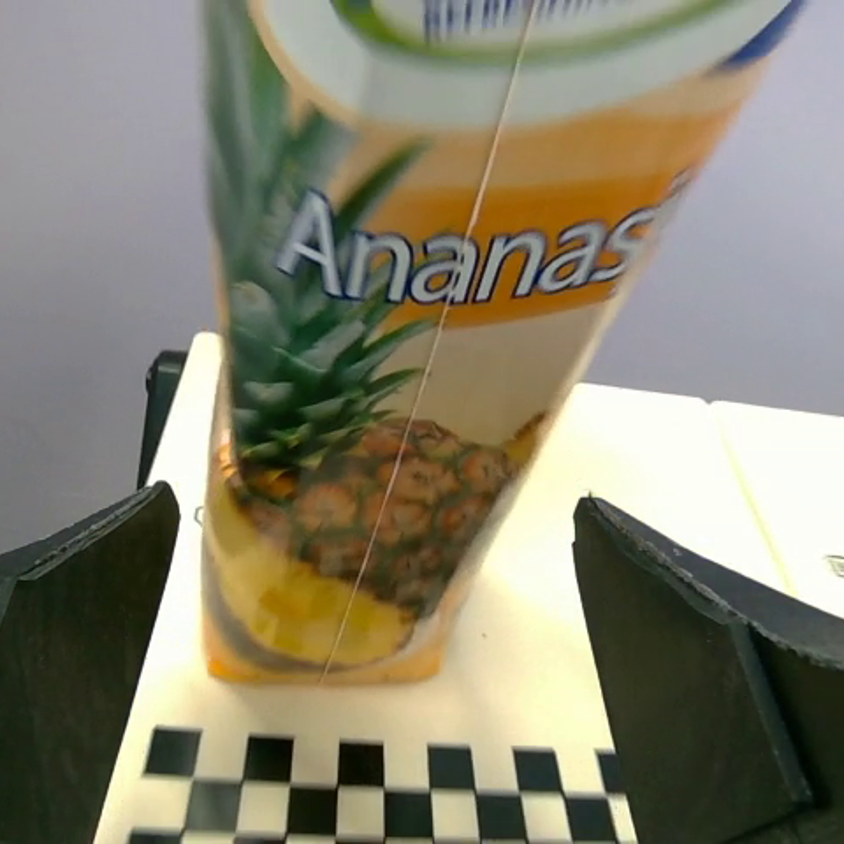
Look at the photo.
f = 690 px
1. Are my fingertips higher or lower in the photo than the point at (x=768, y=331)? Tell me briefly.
In the photo, the fingertips appear lower than the point at (x=768, y=331).
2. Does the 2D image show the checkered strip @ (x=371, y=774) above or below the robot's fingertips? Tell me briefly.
In the 2D image, the checkered strip @ (x=371, y=774) is below the robot's fingertips.
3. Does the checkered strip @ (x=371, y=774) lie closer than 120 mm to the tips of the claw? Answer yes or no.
yes
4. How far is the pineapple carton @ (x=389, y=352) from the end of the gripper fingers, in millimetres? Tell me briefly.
Straight-line range from the fingertips to the pineapple carton @ (x=389, y=352): 62 mm.
